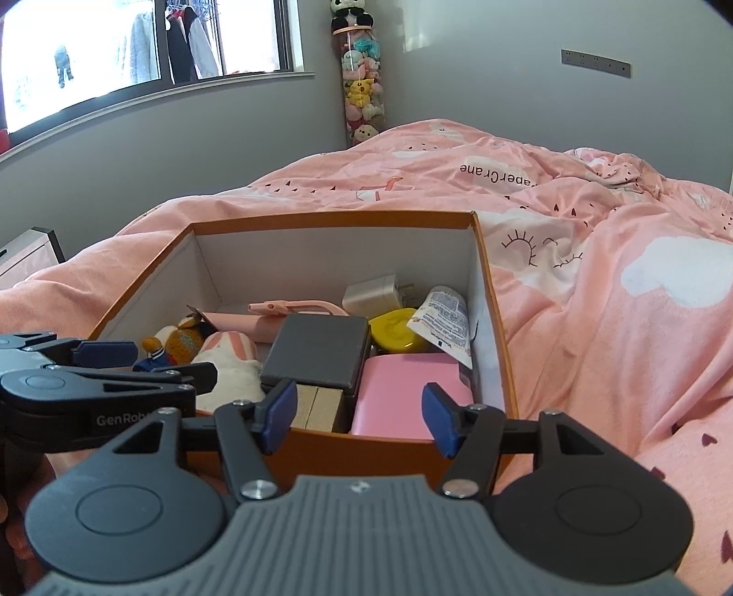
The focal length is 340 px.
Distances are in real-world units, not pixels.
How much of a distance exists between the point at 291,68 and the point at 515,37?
140.7 cm

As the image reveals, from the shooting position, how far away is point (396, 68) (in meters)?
1.920

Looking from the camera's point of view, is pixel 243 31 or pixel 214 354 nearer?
pixel 214 354

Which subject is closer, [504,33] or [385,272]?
[385,272]

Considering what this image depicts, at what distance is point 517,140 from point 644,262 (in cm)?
197.3

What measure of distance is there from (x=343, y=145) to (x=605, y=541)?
2526mm

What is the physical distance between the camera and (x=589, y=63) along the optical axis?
121.8 cm

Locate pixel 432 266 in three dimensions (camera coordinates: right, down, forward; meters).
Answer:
(0.069, -0.039, 0.325)

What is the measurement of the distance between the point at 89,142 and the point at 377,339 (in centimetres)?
143.6

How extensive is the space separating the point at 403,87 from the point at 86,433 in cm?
247.1

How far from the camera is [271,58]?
170.6 centimetres

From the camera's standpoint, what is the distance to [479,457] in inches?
2.62

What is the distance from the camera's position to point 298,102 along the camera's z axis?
5.862 feet

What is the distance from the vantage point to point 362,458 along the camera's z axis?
14.2 centimetres

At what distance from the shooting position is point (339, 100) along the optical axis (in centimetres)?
206.3

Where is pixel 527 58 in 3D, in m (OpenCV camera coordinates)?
(0.975, -1.459, 1.428)

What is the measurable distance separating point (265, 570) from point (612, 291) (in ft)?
1.017

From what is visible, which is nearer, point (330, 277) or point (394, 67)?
point (330, 277)

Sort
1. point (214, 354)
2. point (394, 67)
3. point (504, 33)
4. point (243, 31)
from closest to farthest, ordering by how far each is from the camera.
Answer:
1. point (214, 354)
2. point (504, 33)
3. point (243, 31)
4. point (394, 67)

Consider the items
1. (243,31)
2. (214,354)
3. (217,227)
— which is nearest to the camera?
(214,354)

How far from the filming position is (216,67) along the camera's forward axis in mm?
1743

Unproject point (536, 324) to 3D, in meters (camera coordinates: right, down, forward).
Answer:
(0.173, 0.017, 0.307)

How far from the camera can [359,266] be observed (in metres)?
0.339
